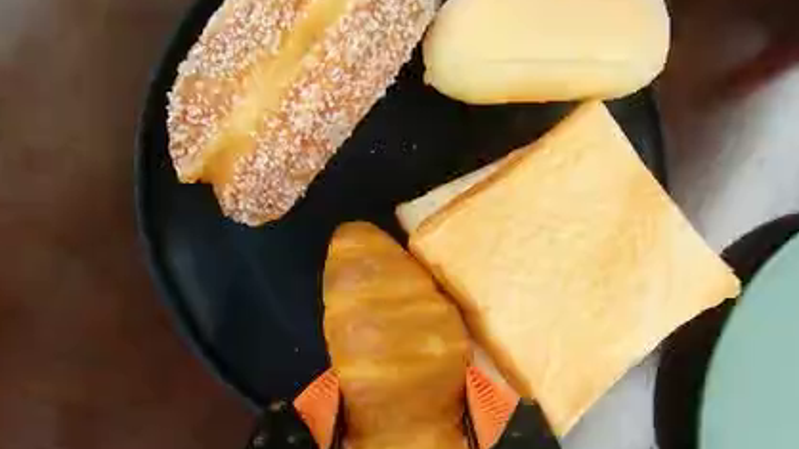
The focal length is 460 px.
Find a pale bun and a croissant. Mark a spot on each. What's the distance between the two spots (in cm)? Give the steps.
Pale bun: at (551, 18), depth ≈ 17.7 cm
Croissant: at (398, 335), depth ≈ 16.8 cm
Gap across the image ≈ 13.7 cm
Depth gap = 17.7 − 16.8 = 0.9 cm
Distance = √(gap across the image² + depth gap²) = √(13.7² + 0.9²) = 13.7 cm
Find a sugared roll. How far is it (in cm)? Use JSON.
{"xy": [301, 54], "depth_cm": 15.5}
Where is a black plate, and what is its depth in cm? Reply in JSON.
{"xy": [186, 247], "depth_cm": 19.9}
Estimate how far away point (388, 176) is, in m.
0.220
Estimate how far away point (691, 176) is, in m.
0.259
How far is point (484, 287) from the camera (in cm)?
19.5
